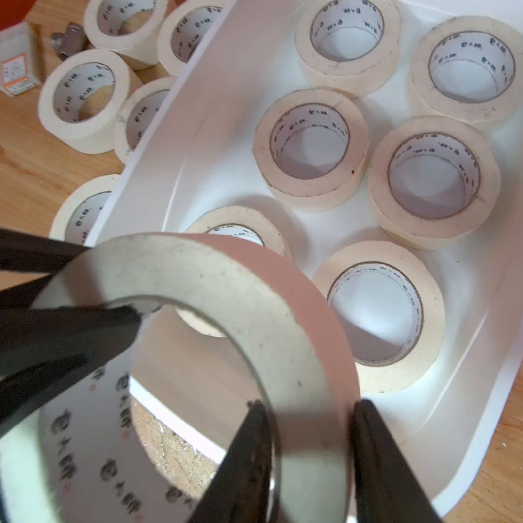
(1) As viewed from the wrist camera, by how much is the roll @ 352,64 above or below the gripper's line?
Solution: 0.078 m up
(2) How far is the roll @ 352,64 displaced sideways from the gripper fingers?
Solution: 0.040 m to the right
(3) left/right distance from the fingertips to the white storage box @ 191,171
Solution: 0.133 m to the left
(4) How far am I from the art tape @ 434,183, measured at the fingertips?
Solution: 0.290 m
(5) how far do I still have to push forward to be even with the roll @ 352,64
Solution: 0.322 m
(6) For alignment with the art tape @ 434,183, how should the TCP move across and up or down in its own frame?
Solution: 0.124 m to the right, 0.023 m down
